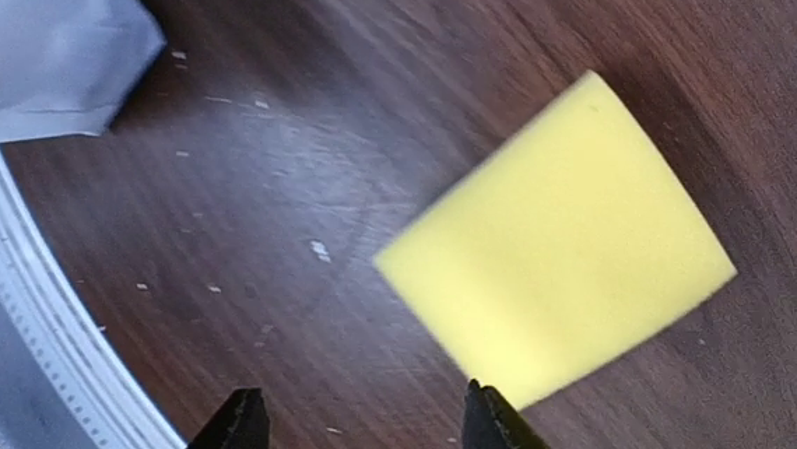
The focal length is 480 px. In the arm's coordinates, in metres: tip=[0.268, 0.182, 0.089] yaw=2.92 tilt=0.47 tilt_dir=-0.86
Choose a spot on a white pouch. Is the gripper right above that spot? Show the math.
White pouch: at (34, 45)
Going straight down, the gripper lands at: (425, 316)
Error right in the image: about -0.123 m
Error up in the image: about 0.088 m
Image right, in the arm's axes = (cos(yaw), sin(yaw)) = (cos(2.92), sin(2.92)) = (-0.976, 0.220)
Image up, in the arm's axes = (-sin(yaw), cos(yaw)) = (-0.220, -0.976)
Move = error right * image right + error up * image up = -0.123 * (-0.976, 0.220) + 0.088 * (-0.220, -0.976) = (0.101, -0.113) m
New position = tip + move = (0.268, 0.182) + (0.101, -0.113) = (0.369, 0.069) m
Distance to move = sqrt(0.101^2 + (-0.113)^2) = 0.152 m
Lined up (within 0.02 m)? 0.152 >= 0.02, so no
